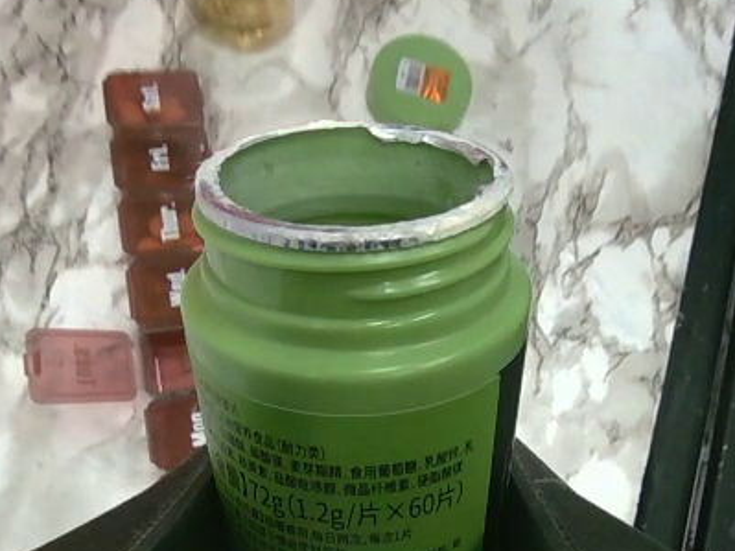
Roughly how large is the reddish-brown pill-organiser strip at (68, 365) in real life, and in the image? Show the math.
Physical size ~ 3.8 cm
Edges: (24, 365), (133, 365)
Size in the image = 133 - 24 = 109 px
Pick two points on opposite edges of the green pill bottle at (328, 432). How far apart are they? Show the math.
Physical size ~ 4.4 cm
Edges: (205, 419), (509, 453)
Size in the image = sqrt((509 - 205)**2 + (453 - 419)**2) = 306 px
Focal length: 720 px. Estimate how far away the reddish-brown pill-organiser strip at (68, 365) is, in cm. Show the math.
Distance = focal length * physical size / size in the image = 720 * 3.8 / 109 = 25.1 cm
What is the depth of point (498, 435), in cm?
10.3
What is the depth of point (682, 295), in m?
0.365
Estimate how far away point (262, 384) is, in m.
0.088
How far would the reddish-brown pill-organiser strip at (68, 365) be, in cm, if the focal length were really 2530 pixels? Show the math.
Distance = focal length * physical size / size in the image = 2530 * 3.8 / 109 = 88.2 cm
